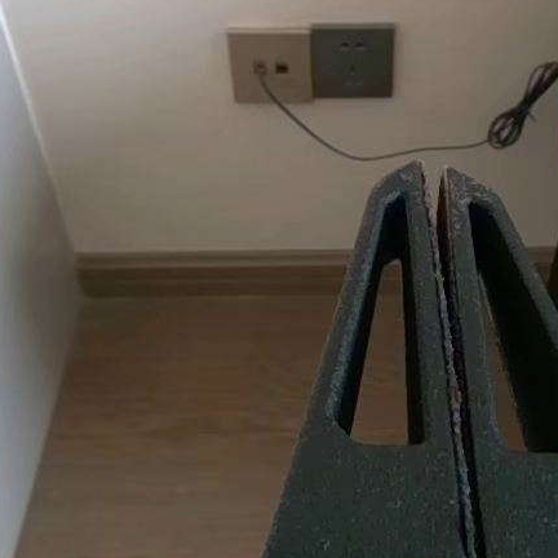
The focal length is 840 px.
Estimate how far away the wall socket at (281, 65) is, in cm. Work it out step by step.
Actual size ≈ 8.4 cm
Edge pixels: (230, 65), (311, 65)
Size in the image = 311 − 230 = 81 px
Depth = focal length × actual size ÷ size in the image = 840 × 8.4 ÷ 81 = 87.1 cm
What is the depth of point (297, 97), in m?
0.898
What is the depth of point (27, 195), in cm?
86.0
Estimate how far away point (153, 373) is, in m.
0.993
